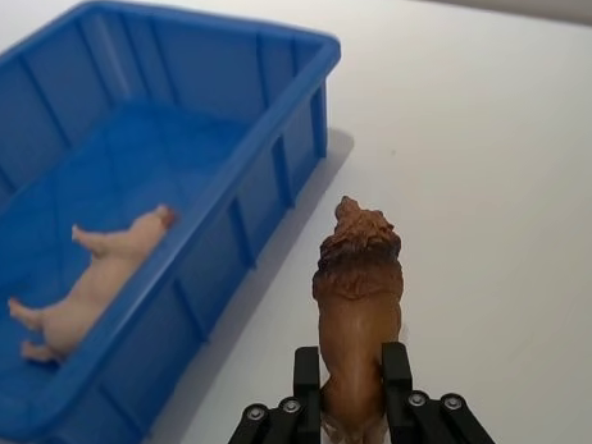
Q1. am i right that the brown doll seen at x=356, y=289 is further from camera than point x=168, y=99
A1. no

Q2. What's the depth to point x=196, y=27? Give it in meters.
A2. 0.311m

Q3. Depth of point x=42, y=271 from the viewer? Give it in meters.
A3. 0.275m

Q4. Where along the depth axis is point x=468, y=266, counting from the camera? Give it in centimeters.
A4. 25.5cm

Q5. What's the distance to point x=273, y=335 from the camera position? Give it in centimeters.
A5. 23.8cm

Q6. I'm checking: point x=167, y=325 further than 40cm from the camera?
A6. no

